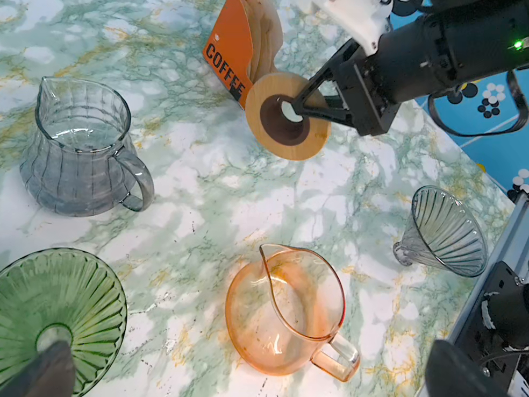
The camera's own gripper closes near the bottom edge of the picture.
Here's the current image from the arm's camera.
Lining my fingers up with the orange holder at (234, 42) takes a sideways move of 12 mm left.
